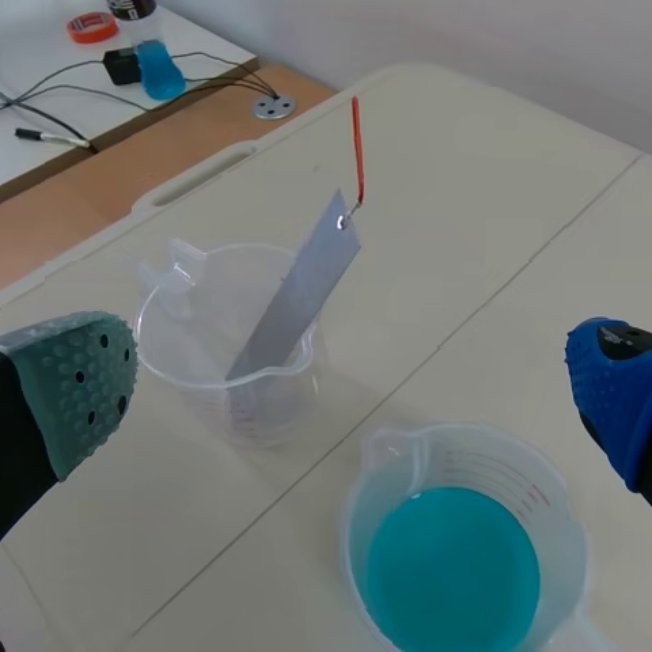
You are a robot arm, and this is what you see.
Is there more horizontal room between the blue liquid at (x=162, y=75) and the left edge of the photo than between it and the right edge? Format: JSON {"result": "no"}
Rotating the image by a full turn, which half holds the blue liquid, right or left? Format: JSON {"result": "left"}
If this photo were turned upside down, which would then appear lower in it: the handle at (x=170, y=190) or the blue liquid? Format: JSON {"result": "the blue liquid"}
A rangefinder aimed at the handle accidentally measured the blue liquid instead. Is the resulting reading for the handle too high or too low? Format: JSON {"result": "too high"}
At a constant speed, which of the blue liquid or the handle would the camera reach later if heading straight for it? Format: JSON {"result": "the blue liquid"}
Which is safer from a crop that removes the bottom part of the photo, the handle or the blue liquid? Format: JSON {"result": "the blue liquid"}
